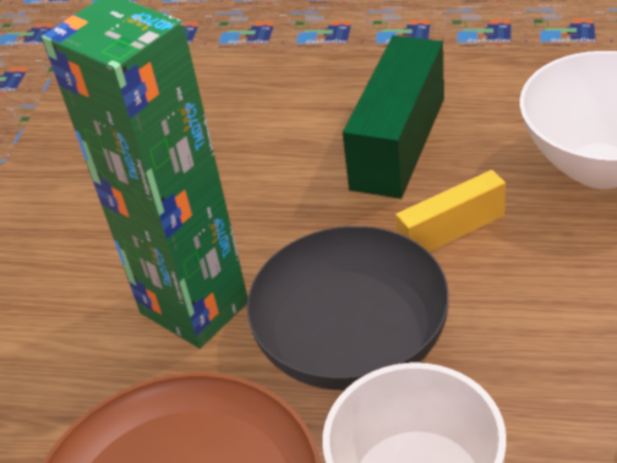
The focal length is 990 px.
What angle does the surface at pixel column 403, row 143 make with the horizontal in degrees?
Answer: 90 deg
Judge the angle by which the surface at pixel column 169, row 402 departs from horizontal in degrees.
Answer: 31 deg
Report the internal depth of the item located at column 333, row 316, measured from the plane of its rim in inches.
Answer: 1.2 inches
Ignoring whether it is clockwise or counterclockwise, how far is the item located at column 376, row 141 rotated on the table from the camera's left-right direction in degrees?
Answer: 70 deg
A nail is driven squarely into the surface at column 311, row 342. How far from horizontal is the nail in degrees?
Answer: 90 deg
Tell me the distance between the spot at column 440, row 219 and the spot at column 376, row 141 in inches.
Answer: 3.3 inches
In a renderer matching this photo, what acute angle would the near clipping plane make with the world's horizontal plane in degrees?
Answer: 46 deg
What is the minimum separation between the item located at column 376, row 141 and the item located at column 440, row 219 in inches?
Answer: 1.8 inches
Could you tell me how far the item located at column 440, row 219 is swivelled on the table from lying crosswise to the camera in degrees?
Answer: 28 deg
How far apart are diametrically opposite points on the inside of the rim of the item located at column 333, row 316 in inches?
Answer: 5.7 inches
